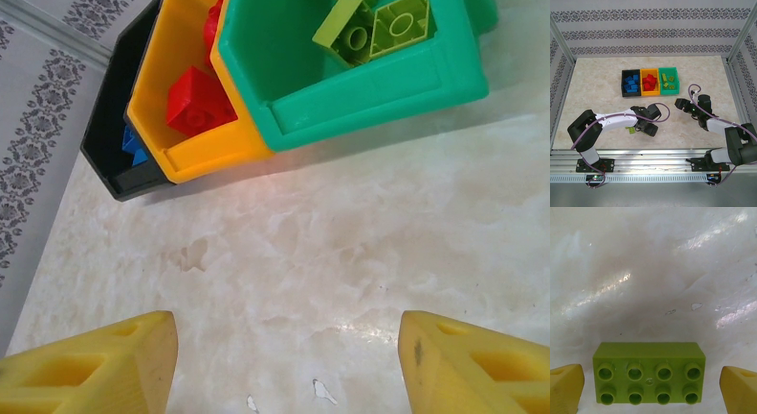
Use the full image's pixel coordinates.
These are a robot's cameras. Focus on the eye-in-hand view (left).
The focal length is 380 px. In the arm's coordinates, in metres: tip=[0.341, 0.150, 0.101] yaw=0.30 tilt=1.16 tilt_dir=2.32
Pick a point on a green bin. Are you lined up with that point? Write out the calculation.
Green bin: at (381, 97)
Spot straight below the gripper: (449, 356)
Gap right in the picture ≈ 0.010 m, after correcting for the viewing angle (in raw pixels, the point is left of the landing spot)
Gap up in the picture ≈ 0.104 m
Picture right, in the arm's axes = (cos(yaw), sin(yaw)) = (cos(0.30), sin(0.30)) = (0.955, 0.296)
Picture up, in the arm's axes = (-sin(yaw), cos(yaw)) = (-0.296, 0.955)
Move = gap right × picture right + gap up × picture up = 0.010 × (0.955, 0.296) + 0.104 × (-0.296, 0.955) = (-0.021, 0.102) m
Target = tip + move = (0.341, 0.150) + (-0.021, 0.102) = (0.320, 0.252) m
Distance to move = √((-0.021)² + 0.102²) = 0.104 m
Lined up (within 0.02 m)? 0.104 ≥ 0.02, so no
